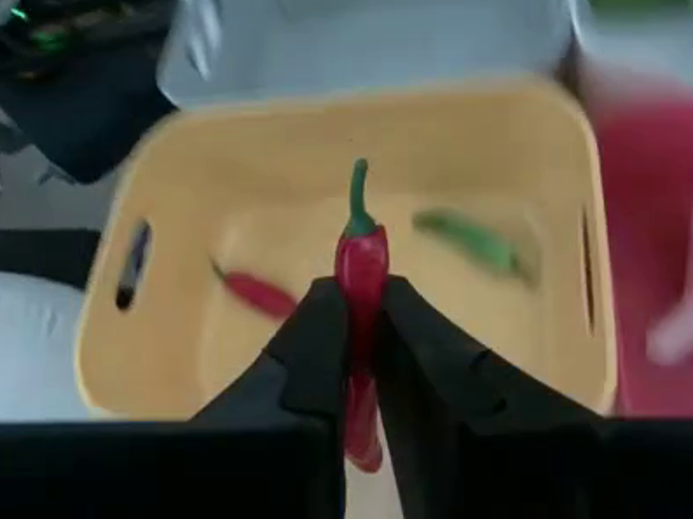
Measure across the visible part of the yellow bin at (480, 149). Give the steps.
Physical span ≈ 20.3 cm
Edge pixels: (100, 253), (606, 244)
Span in the image = √((606 - 100)² + (253 - 244)²) = 506 px
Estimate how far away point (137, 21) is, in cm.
43.9
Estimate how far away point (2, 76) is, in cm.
49.7
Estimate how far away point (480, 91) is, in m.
0.23
